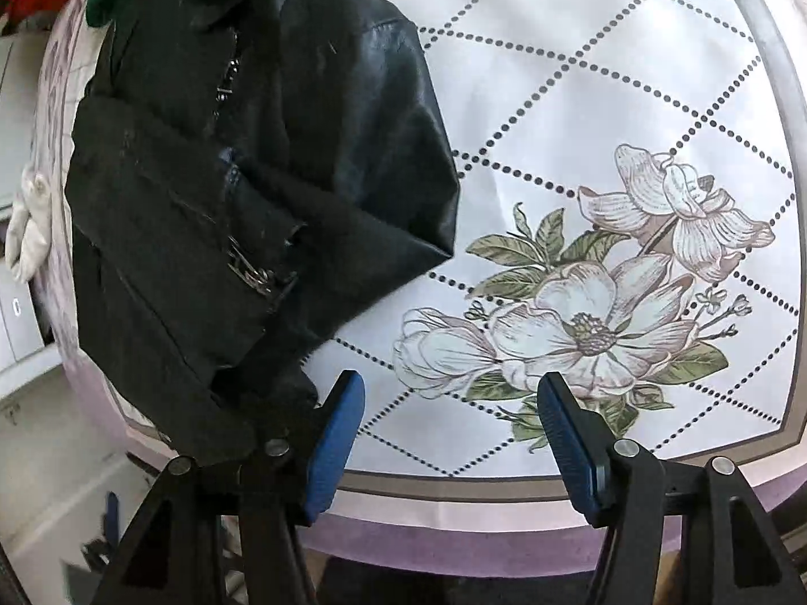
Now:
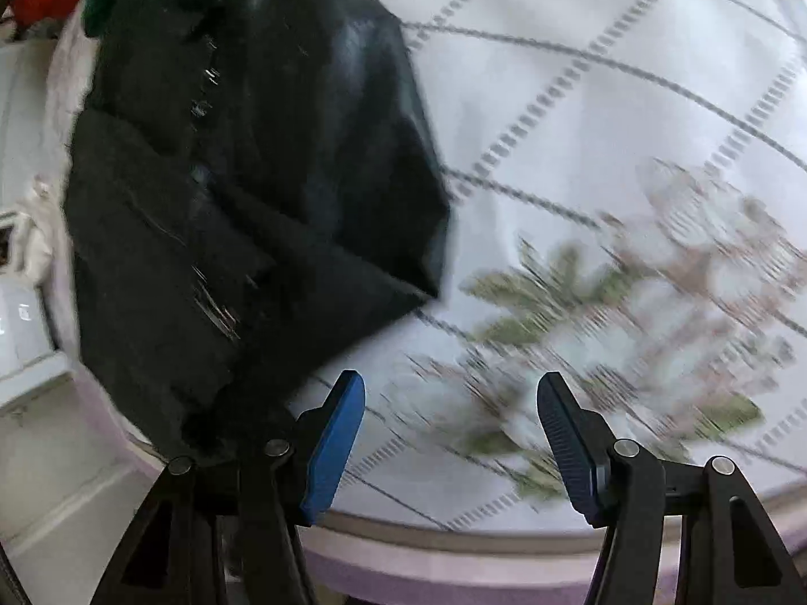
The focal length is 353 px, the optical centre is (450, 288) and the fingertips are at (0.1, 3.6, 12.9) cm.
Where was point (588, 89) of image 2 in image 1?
[571, 87]
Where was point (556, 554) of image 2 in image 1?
[553, 498]
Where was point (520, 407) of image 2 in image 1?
[517, 354]
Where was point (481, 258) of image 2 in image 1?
[483, 224]
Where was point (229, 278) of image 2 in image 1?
[265, 242]
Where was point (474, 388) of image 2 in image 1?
[477, 337]
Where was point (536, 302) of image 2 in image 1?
[529, 260]
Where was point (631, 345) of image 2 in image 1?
[611, 297]
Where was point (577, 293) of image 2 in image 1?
[563, 253]
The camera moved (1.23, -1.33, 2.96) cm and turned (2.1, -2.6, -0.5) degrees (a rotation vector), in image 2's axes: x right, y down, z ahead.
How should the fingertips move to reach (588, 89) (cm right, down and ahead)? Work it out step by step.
Match in image 1: (571, 87)
Lens distortion: too large to triangulate
Depth by eye ≈ 11.8 cm
Right of the camera ≈ 5.6 cm
Down from the camera ≈ -8.0 cm
Offset = (right, down, depth) - fingertips = (5.6, -8.0, 11.8) - (0.1, 3.6, 12.9) = (5.5, -11.6, -1.1) cm
Is that point where the fingertips would close? no
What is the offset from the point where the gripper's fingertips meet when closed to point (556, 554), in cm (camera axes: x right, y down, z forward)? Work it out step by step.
Match in image 1: (553, 498)
Lens distortion: too large to triangulate
Depth by eye ≈ 16.1 cm
Right of the camera ≈ 6.3 cm
Down from the camera ≈ 16.0 cm
Offset = (right, down, depth) - fingertips = (6.3, 16.0, 16.1) - (0.1, 3.6, 12.9) = (6.2, 12.4, 3.2) cm
Is that point where the fingertips would close? no
